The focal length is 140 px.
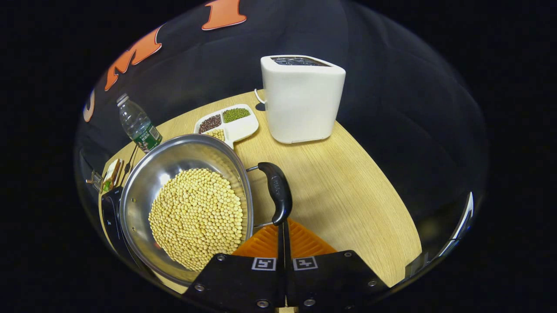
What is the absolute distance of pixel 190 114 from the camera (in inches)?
16.31

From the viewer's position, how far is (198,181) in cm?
21.2

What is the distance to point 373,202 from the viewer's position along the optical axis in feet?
0.566

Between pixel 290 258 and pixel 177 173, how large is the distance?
0.262 meters

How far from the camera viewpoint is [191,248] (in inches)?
5.45

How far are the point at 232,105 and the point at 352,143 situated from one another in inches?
14.84

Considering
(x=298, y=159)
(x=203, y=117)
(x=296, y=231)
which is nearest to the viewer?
(x=296, y=231)

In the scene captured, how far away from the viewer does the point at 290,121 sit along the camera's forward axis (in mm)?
214

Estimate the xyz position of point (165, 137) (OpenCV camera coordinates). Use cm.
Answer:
(-37.4, -8.5, 33.8)

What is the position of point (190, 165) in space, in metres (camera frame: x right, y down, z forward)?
(-0.169, 0.011, 0.226)

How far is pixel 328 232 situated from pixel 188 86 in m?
0.658

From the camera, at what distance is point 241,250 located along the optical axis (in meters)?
0.077

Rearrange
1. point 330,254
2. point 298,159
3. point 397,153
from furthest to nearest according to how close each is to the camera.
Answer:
point 397,153 → point 298,159 → point 330,254

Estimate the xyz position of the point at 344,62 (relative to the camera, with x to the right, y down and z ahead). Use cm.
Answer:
(30.2, -51.0, 43.8)

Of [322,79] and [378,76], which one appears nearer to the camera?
[322,79]

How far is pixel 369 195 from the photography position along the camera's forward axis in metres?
0.181

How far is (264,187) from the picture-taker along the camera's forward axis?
210 mm

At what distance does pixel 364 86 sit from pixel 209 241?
2.488ft

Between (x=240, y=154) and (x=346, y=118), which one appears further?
(x=346, y=118)

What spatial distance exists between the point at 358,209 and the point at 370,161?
0.360ft

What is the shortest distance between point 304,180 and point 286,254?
145mm

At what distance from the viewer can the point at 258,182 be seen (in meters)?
0.216
